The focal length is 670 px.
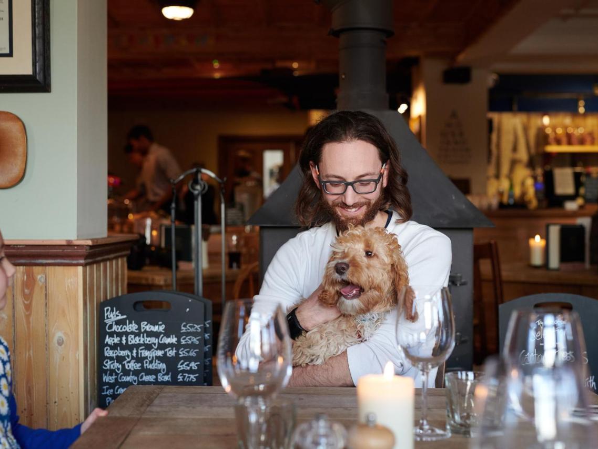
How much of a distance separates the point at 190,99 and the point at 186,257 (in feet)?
24.6

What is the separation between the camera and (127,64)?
8.58m

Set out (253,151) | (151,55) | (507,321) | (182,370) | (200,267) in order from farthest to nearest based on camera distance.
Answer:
(253,151) > (151,55) > (200,267) > (182,370) > (507,321)

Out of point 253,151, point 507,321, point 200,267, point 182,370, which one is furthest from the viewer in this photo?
point 253,151

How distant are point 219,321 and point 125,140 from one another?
338 inches

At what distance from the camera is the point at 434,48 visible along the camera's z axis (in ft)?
24.1

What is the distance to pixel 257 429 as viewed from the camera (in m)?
1.02

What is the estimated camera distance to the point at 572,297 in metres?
1.98

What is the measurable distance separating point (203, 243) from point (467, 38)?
14.2 feet

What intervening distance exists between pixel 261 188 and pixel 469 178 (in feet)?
8.77

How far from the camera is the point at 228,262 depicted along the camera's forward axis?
459 centimetres

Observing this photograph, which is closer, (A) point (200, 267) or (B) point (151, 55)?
(A) point (200, 267)

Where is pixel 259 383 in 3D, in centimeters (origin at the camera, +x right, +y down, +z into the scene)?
(-6, 24, 101)

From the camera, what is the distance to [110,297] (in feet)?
8.72

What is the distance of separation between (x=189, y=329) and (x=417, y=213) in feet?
3.26

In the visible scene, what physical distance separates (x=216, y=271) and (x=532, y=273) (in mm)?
1899

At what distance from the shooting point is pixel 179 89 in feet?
34.1

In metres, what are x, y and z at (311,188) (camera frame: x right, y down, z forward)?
(0.04, -0.12, 2.19)

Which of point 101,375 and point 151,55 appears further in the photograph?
point 151,55

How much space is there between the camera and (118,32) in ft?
23.8

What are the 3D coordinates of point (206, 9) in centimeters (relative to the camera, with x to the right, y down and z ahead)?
(-90, -209, 654)

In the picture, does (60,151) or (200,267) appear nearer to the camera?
(60,151)

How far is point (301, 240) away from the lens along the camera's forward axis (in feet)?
6.82
